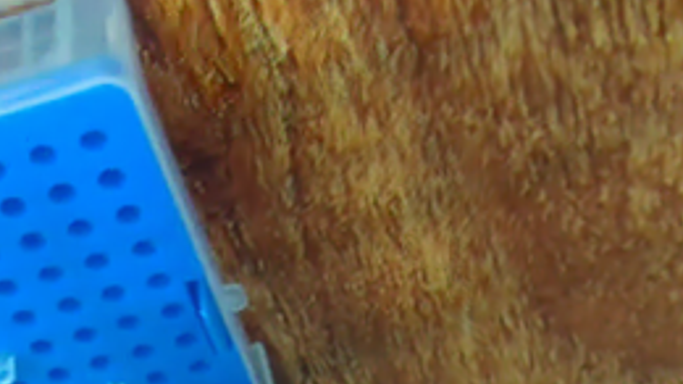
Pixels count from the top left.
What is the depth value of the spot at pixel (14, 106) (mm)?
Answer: 184 mm
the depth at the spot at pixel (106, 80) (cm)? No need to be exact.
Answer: 18 cm
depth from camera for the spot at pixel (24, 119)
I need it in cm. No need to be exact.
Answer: 19 cm
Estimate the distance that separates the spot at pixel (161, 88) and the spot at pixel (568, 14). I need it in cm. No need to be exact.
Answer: 8 cm
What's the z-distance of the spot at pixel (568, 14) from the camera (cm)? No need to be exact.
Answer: 24 cm
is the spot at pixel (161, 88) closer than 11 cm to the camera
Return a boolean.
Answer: False
